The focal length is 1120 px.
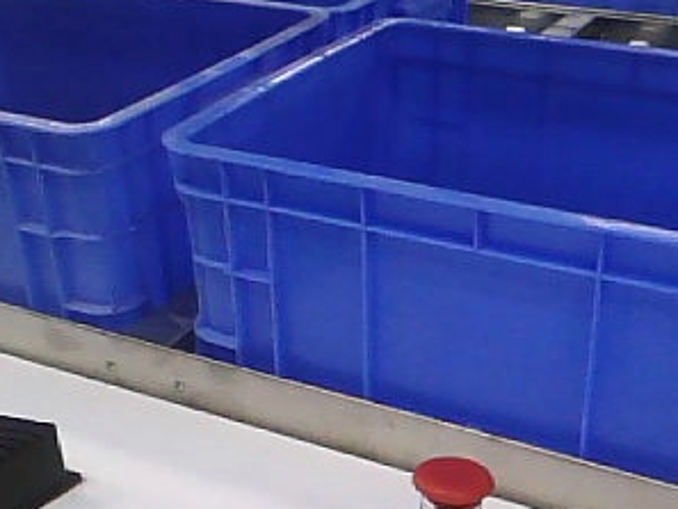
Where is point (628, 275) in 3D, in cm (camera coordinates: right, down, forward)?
(14.8, 1.1, 57.1)

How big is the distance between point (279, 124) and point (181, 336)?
164 mm

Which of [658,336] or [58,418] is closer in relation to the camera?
[658,336]

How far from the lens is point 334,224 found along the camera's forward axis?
646mm

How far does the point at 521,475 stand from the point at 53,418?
299mm

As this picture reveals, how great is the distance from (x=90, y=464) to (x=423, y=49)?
0.438 meters

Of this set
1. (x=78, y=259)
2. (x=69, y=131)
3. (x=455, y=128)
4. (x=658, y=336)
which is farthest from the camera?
(x=455, y=128)

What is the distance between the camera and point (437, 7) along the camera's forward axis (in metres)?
1.120

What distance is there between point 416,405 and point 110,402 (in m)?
0.210

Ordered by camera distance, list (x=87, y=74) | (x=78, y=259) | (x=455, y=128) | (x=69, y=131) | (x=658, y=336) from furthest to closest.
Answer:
(x=87, y=74)
(x=455, y=128)
(x=78, y=259)
(x=69, y=131)
(x=658, y=336)

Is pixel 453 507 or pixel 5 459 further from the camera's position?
pixel 5 459

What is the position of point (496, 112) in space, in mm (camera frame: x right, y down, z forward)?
(126, -113, 902)

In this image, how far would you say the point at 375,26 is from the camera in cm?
91.1

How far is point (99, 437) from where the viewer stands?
0.701 m

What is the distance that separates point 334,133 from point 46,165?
0.230m

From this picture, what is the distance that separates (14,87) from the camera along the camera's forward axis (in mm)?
1152

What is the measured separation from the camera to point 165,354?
29.41 inches

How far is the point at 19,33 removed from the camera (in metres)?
1.123

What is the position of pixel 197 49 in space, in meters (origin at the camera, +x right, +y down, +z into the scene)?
(-0.127, -0.184, 1.028)

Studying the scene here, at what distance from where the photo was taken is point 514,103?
0.893m

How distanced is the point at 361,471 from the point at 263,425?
0.083m

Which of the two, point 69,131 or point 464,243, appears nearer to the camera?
point 464,243

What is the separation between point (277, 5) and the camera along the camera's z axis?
0.974 meters
